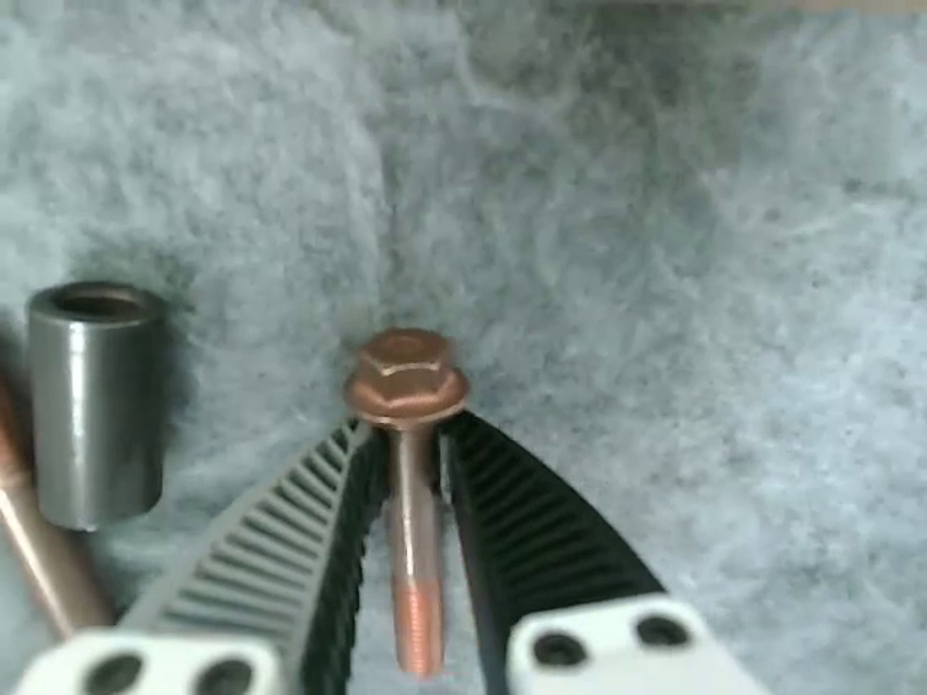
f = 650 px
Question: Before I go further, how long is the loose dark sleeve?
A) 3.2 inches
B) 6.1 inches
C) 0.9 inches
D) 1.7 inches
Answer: D

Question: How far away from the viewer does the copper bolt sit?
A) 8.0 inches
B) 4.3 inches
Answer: B

